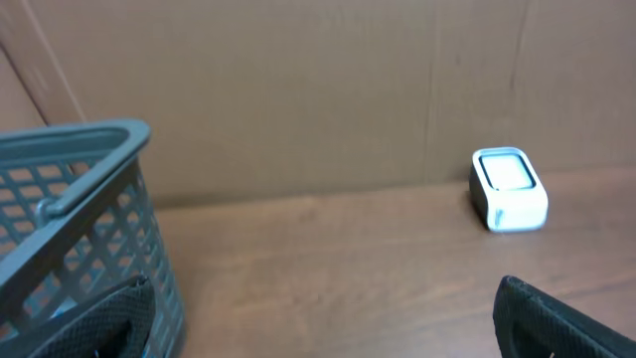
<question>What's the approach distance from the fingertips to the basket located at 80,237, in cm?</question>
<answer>Close to 11.7 cm.</answer>
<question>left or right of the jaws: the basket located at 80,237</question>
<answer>I'd say left.</answer>
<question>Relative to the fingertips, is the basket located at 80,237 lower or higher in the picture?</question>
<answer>The basket located at 80,237 is higher in the picture.</answer>
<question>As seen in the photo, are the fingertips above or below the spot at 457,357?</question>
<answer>The fingertips appear above the spot at 457,357 in the photo.</answer>
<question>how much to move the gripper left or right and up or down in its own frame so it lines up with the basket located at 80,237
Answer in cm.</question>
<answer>The gripper should go 17.1 cm left and 6.5 cm down.</answer>
